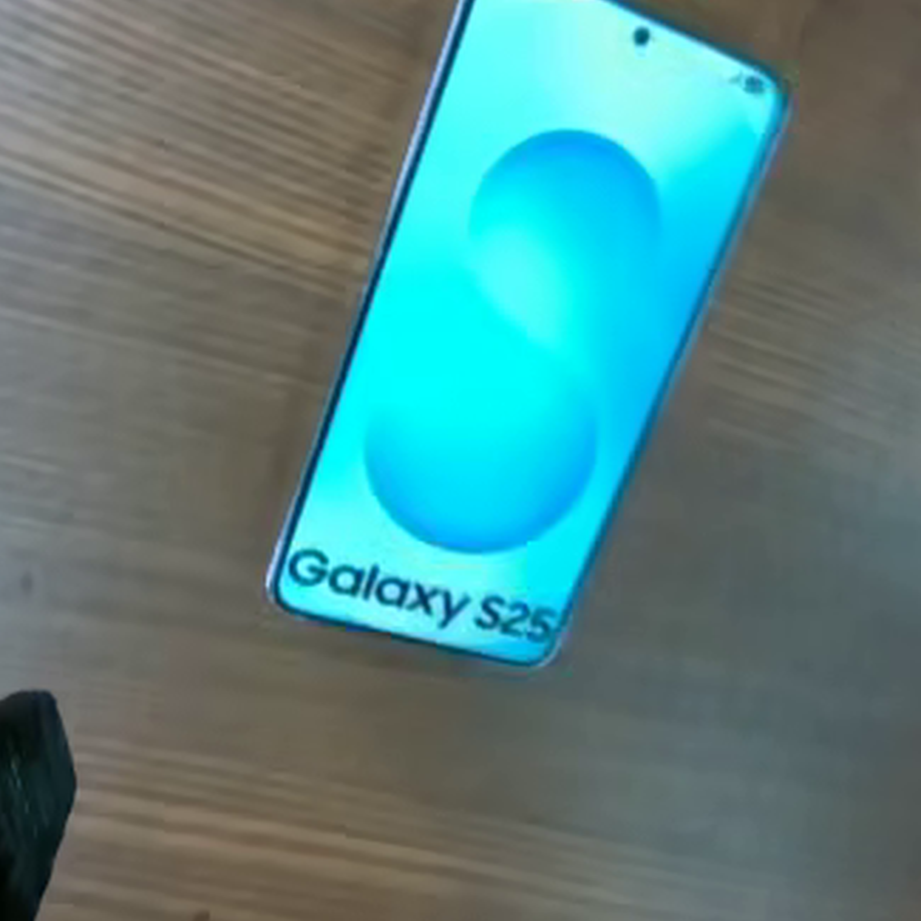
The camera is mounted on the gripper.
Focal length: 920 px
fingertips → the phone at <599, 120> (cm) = 12.9
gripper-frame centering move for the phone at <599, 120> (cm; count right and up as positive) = 1.5, 4.5
